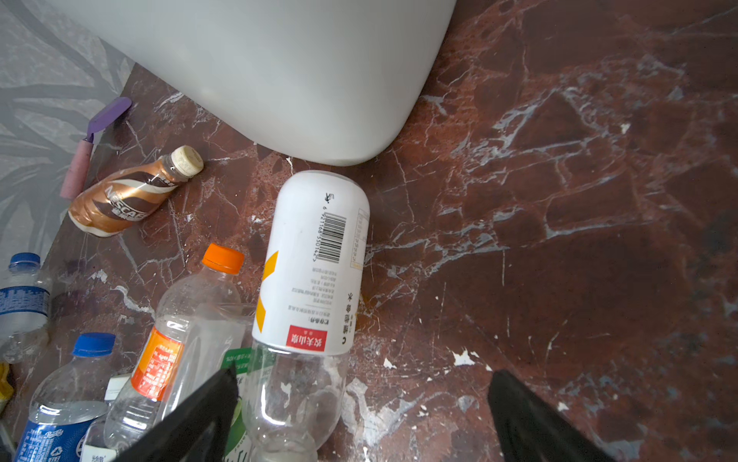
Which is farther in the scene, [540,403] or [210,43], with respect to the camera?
[210,43]

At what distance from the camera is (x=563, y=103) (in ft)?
0.582

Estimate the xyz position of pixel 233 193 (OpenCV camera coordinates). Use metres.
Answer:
(-0.144, -0.042, 0.299)

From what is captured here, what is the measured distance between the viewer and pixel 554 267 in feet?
0.514

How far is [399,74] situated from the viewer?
17.6cm

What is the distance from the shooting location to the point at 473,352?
163mm

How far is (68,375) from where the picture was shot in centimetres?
25.8

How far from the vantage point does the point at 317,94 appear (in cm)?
15.3

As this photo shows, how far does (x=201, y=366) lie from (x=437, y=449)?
6.08 inches

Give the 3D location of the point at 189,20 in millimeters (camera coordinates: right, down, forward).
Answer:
(-69, -82, 107)

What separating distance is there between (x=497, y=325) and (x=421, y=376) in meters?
0.058

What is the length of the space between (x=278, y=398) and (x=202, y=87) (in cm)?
18.8

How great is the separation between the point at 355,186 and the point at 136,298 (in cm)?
33.2

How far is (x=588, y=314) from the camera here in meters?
0.145

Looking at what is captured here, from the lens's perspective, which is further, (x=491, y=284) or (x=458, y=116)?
(x=458, y=116)

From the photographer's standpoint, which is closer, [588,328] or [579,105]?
[588,328]

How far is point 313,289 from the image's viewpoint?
152mm

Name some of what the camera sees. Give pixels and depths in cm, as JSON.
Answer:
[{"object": "white-label bottle", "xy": [316, 260], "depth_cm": 15.5}]
